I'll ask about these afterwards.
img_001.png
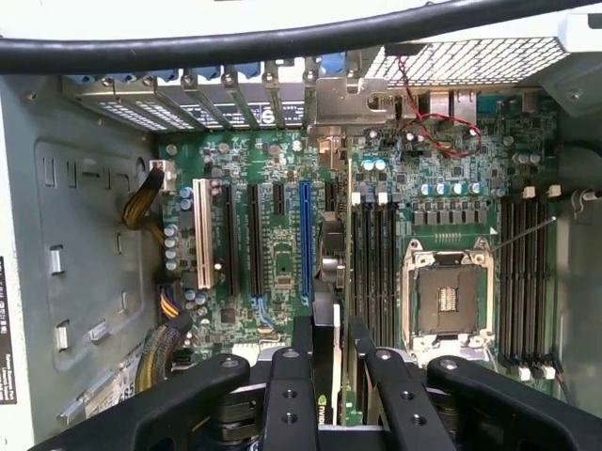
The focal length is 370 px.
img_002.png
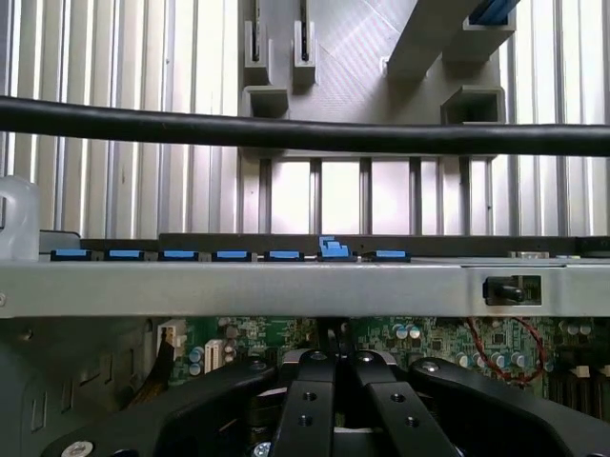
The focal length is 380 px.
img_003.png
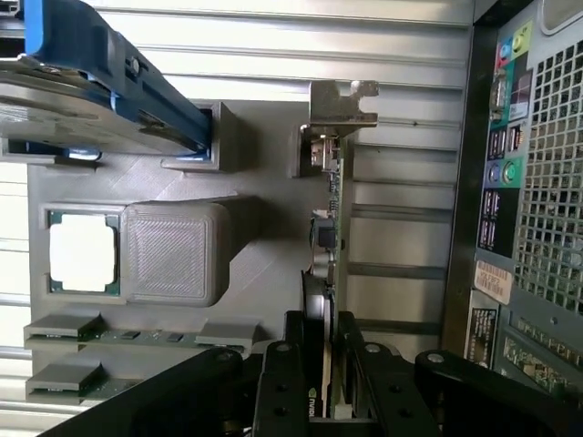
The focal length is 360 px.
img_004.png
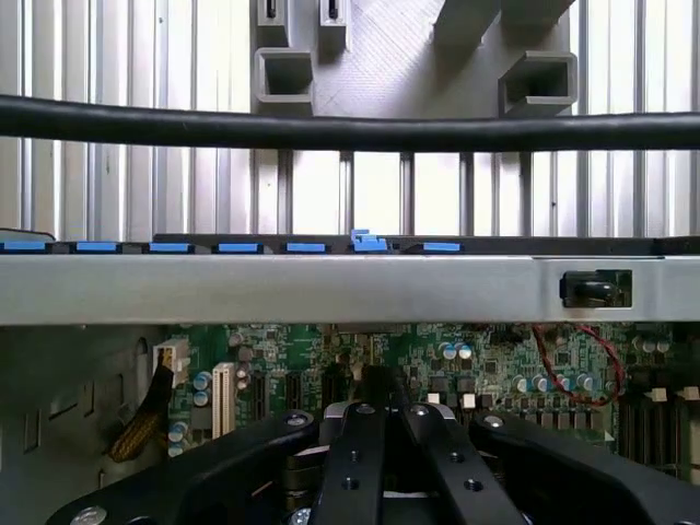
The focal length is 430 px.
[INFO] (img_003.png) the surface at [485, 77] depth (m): 0.21
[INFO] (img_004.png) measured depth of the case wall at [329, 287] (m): 0.10
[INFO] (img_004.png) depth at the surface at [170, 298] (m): 0.10
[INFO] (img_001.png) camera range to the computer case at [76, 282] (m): 0.19
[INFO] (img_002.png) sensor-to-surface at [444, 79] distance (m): 0.29
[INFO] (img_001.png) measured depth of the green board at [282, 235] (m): 0.30
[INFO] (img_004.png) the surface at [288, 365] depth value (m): 0.26
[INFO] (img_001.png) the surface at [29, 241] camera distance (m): 0.16
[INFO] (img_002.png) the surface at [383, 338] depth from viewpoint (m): 0.27
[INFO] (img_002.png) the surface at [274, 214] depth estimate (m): 0.29
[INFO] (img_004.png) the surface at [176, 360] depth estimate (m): 0.23
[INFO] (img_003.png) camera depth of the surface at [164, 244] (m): 0.10
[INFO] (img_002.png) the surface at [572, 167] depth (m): 0.30
